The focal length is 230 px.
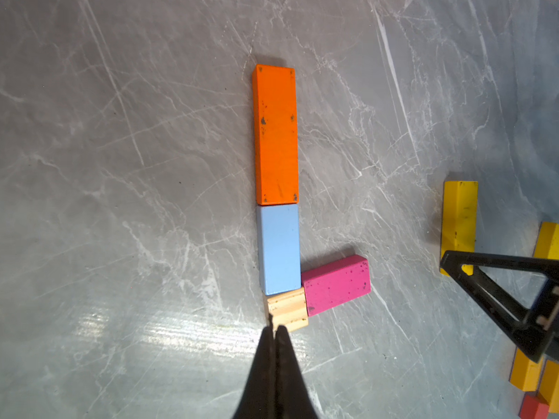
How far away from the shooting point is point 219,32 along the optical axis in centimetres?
15.8

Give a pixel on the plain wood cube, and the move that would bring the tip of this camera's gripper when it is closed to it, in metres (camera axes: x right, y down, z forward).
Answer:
[287,308], offset (0.007, 0.019, 0.080)

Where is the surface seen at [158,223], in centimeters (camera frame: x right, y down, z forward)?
(-8.0, 0.9, 15.4)

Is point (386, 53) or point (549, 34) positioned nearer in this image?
point (386, 53)

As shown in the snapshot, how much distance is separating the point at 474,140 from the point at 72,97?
0.351 m

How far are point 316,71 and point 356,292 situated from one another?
17.1 centimetres

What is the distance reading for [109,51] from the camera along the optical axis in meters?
0.138

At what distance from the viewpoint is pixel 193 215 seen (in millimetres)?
161

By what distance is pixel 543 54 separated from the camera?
286 millimetres

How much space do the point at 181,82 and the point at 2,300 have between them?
0.157 m

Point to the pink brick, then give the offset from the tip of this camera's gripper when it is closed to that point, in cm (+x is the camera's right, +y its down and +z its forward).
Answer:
(336, 284), offset (4.7, 0.7, 9.3)

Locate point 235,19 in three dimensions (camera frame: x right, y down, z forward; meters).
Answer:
(-0.031, -0.123, 0.161)

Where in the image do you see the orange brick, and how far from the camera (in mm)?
(275, 134), 162 mm

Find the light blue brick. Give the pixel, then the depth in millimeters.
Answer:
(280,250), 169 millimeters

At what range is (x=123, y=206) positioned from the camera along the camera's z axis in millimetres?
146

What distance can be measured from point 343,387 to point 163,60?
0.285 m

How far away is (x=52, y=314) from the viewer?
0.453 ft

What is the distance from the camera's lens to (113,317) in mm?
149

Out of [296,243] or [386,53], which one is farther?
[386,53]

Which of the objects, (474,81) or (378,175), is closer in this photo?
(378,175)

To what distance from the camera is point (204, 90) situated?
158 mm
